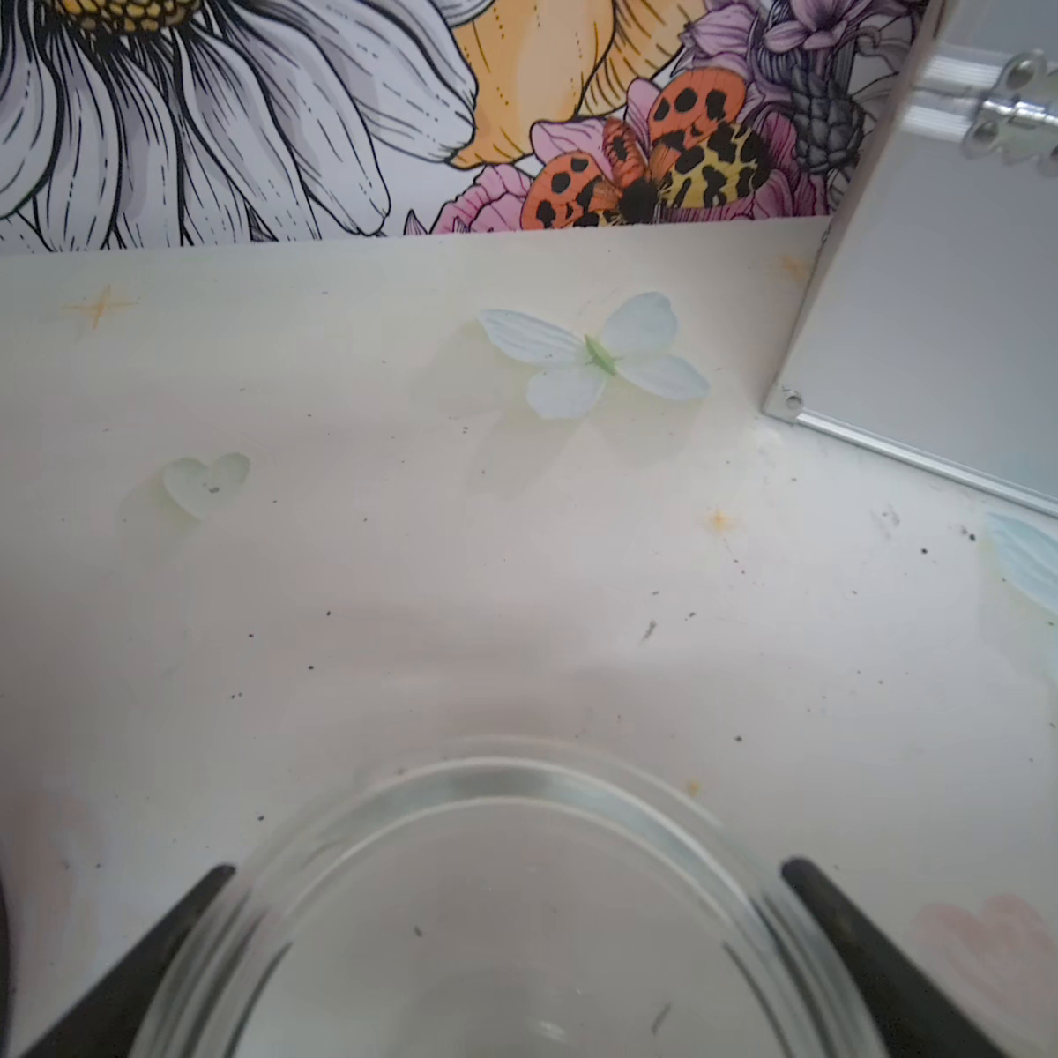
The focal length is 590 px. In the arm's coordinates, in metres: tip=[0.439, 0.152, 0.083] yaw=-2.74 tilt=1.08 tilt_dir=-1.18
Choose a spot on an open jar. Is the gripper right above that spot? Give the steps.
Open jar: at (500, 962)
Where the gripper would land: (503, 935)
Gap right in the image ≈ -0.001 m
Gap up in the image ≈ -0.005 m
Image right, in the arm's axes = (cos(yaw), sin(yaw)) = (cos(-2.74), sin(-2.74)) = (-0.920, -0.391)
Image up, in the arm's axes = (-sin(yaw), cos(yaw)) = (0.391, -0.920)
Move = gap right × image right + gap up × image up = -0.001 × (-0.920, -0.391) + (-0.005) × (0.391, -0.920) = (-0.001, 0.005) m
Goal = tip + move = (0.439, 0.152) + (-0.001, 0.005) = (0.438, 0.157) m
Length of the move = √((-0.001)² + 0.005²) = 0.005 m
Lined up (within 0.02 m)? 0.005 < 0.02, so yes
